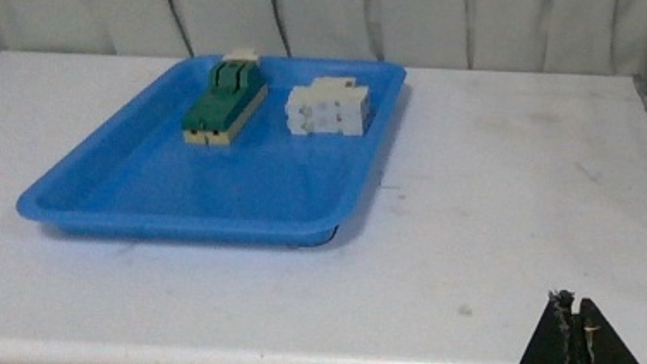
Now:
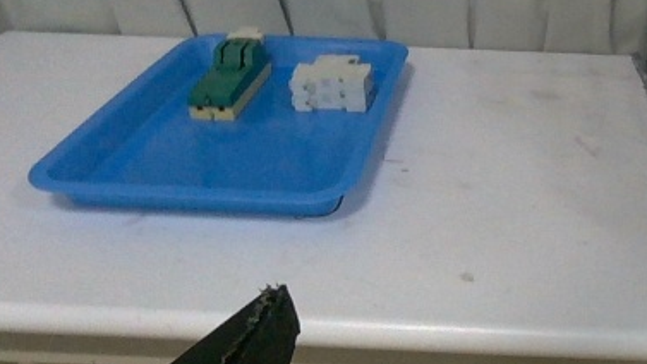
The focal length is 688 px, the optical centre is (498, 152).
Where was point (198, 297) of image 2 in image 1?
[188, 332]
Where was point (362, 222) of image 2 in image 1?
[358, 252]
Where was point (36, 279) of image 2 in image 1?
[22, 312]
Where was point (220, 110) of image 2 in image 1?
[214, 134]
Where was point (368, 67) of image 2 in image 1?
[365, 90]
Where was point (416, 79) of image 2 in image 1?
[414, 101]
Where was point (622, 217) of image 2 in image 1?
[623, 246]
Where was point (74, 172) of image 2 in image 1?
[63, 200]
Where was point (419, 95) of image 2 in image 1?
[417, 118]
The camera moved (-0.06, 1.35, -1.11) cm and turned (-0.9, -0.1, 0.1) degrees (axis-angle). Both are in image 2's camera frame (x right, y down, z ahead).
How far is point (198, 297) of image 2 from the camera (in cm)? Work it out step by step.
In image 1: (188, 332)
Lens distortion: small
Corrected for the turn = (188, 332) rotated by (0.9, 0.1, -0.1) degrees = (191, 321)
Shift in y = 321 − 297 = 24 px
Pixels from centre = 321 − 152 = 169 px
Depth = (focal length × move down − pixels from centre × move ahead) / shift = (688 × 1.35 − 169 × (-1.11)) / 24 = (928.8 − (-187.59)) / 24 = 1116.39 / 24 = 46.5 cm
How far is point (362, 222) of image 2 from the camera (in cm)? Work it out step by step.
In image 1: (358, 252)
Lens distortion: small
Corrected for the turn = (358, 252) rotated by (0.9, 0.1, -0.1) degrees = (360, 241)
Shift in y = 241 − 222 = 19 px
Pixels from centre = 241 − 152 = 89 px
Depth = (focal length × move down − pixels from centre × move ahead) / shift = (688 × 1.35 − 89 × (-1.11)) / 19 = (928.8 − (-98.79)) / 19 = 1027.59 / 19 = 54.1 cm
